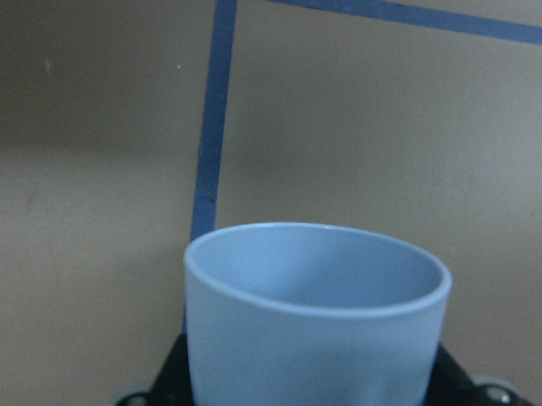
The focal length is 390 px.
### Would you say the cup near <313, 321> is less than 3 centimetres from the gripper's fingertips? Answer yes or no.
No.

